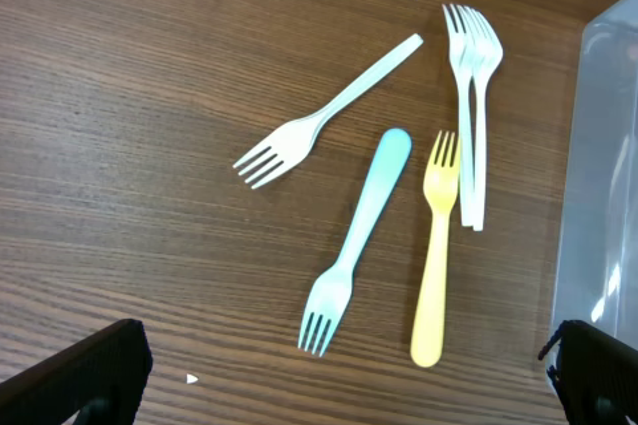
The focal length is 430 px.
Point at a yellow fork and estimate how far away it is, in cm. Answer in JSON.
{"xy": [443, 166], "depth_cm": 30.6}
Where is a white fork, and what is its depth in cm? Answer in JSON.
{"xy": [281, 149], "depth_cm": 28.5}
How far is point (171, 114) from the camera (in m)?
0.276
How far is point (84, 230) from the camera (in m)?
0.258
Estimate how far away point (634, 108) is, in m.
0.271
